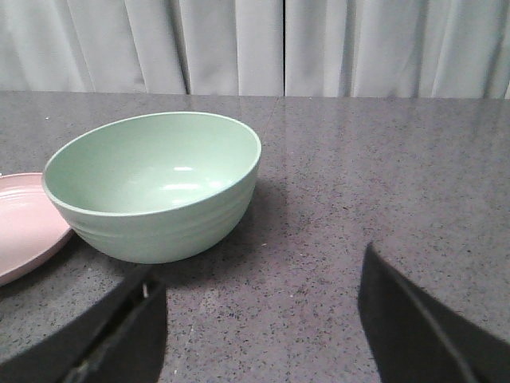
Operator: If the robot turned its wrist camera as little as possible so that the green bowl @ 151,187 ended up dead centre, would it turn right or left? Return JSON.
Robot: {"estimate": "left"}
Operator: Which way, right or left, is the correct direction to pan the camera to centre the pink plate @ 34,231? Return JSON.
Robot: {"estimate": "left"}
